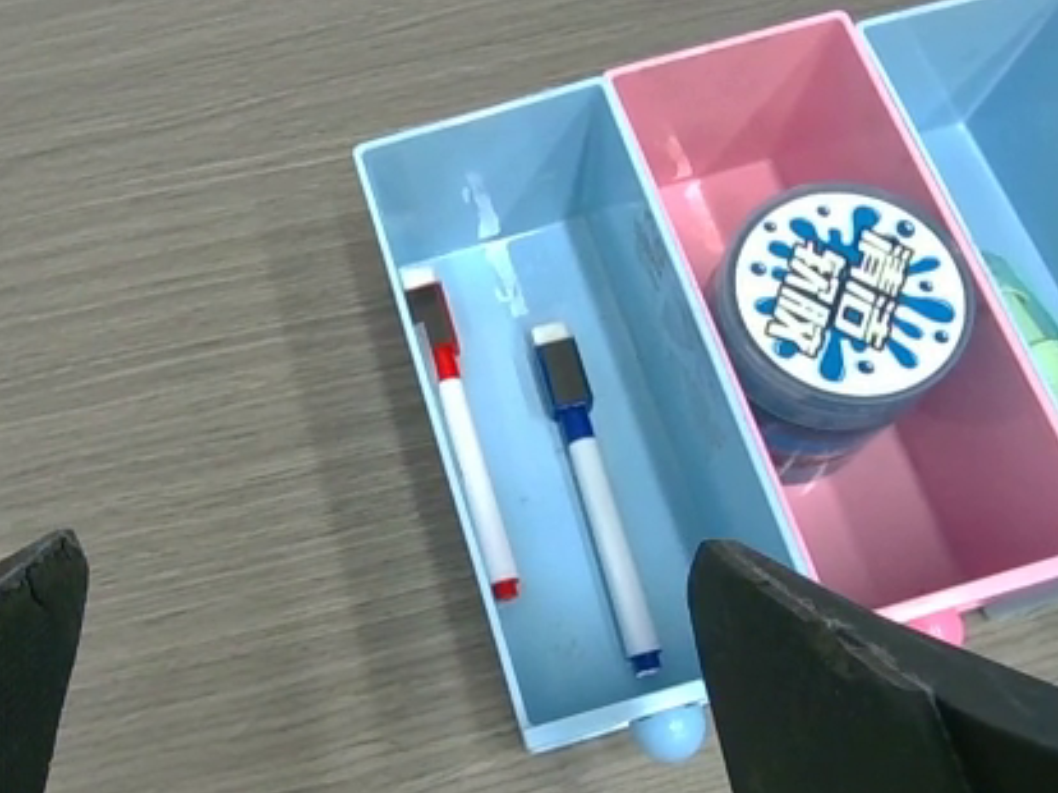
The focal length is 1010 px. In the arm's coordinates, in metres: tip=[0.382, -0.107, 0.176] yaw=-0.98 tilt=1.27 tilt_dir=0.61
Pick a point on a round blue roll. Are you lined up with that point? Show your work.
Round blue roll: pixel (849, 303)
Where the gripper would land, going straight down: (426, 708)
Error right in the picture ~ 0.110 m
Error up in the picture ~ 0.089 m
Picture right, in the arm's axes = (cos(yaw), sin(yaw)) = (cos(-0.98), sin(-0.98)) = (0.557, -0.830)
Picture up, in the arm's axes = (-sin(yaw), cos(yaw)) = (0.830, 0.557)
Move = error right * picture right + error up * picture up = 0.110 * (0.557, -0.830) + 0.089 * (0.830, 0.557) = (0.135, -0.042) m
New position = tip + move = (0.382, -0.107) + (0.135, -0.042) = (0.517, -0.149) m
Length of the move = sqrt(0.135**2 + (-0.042)**2) = 0.141 m
Lined up (within 0.02 m)? 0.141 >= 0.02, so no
